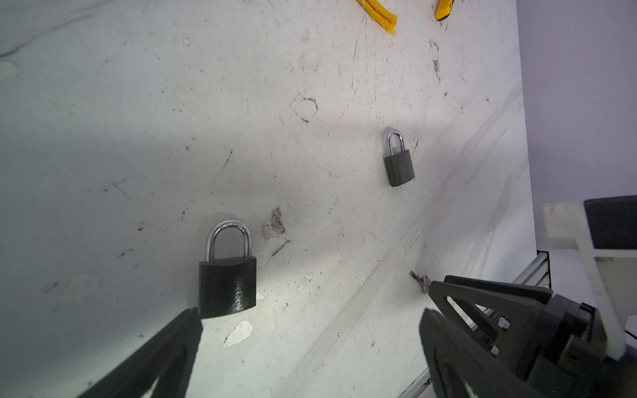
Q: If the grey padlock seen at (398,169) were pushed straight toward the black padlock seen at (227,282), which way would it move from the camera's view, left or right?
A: Left
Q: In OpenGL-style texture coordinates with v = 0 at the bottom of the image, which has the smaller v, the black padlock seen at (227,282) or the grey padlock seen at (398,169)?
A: The black padlock
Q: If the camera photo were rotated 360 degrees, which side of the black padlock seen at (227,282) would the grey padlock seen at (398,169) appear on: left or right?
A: Right
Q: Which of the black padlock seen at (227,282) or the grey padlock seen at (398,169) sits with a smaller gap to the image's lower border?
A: The black padlock
